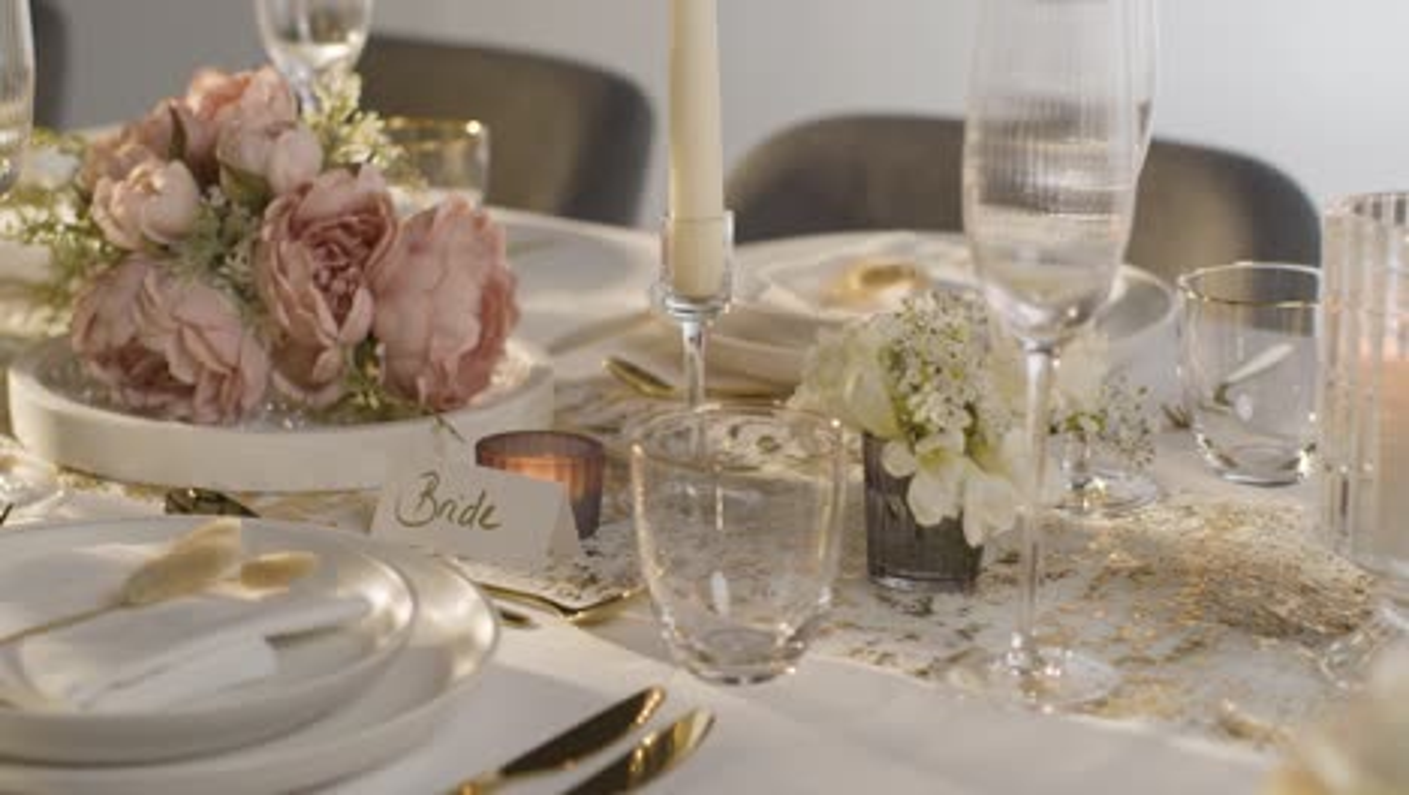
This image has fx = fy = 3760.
Between the white dinner plate at column 820, row 263 and the white floral arrangement in vase at column 955, row 405, the more distant from the lens is the white dinner plate.
The gold cutlery at column 672, row 392 and the place card differ in depth, and the closer of them is the place card.
The estimated depth of the clear drinking glass at column 739, row 534 from the camera is 1.51m.
The depth of the gold fork at column 567, row 609 is 1.61m.
